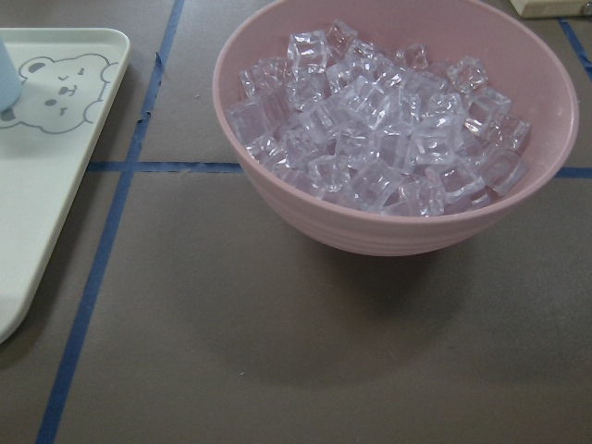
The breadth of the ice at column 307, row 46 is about three centimetres.
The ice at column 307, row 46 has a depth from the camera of thirty centimetres.
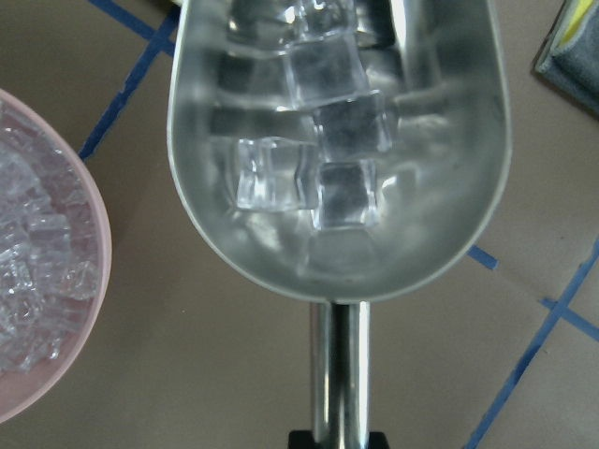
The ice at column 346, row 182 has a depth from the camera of fourteen centimetres.
